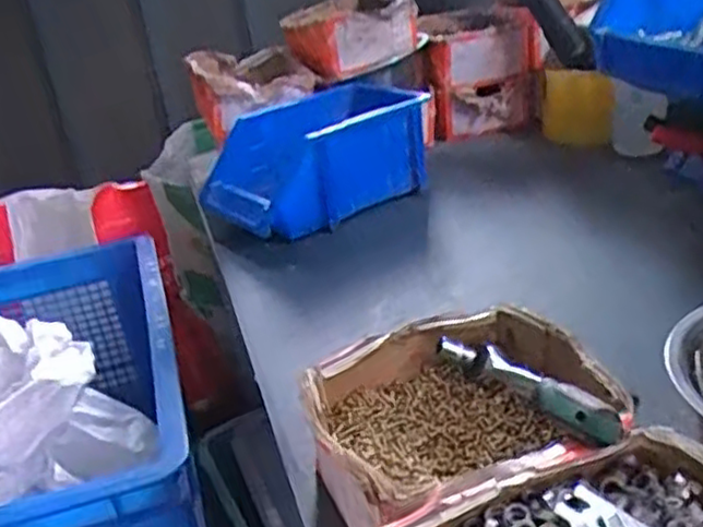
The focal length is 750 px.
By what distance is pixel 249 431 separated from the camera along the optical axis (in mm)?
1127

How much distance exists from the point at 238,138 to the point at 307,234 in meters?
0.178

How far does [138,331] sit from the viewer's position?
1.122 meters

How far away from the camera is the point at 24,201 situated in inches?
45.55

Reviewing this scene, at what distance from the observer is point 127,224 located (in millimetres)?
1125

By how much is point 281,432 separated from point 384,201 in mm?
425

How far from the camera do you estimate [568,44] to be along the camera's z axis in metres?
1.027

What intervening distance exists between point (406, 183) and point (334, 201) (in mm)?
109

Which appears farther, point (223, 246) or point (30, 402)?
point (223, 246)

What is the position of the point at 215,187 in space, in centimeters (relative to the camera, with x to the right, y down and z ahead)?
(-16.0, -9.0, 88.8)

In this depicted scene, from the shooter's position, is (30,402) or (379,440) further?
(30,402)

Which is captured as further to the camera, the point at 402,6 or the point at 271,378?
the point at 402,6

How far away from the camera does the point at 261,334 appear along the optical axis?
25.13 inches

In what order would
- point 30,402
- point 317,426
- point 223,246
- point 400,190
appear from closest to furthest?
point 317,426, point 30,402, point 223,246, point 400,190

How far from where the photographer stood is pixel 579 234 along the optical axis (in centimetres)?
73.0

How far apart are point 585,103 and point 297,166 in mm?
460

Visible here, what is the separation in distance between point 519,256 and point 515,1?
0.507m

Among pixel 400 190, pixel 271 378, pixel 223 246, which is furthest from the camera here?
pixel 400 190

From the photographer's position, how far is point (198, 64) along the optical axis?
1.011 m

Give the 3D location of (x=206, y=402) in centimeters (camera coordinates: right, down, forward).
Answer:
(-24.2, 23.2, 126.4)

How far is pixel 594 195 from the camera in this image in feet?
2.524

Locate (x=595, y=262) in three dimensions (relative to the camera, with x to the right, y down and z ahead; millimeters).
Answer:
(223, -1, 688)

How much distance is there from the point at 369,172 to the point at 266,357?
33.9 cm
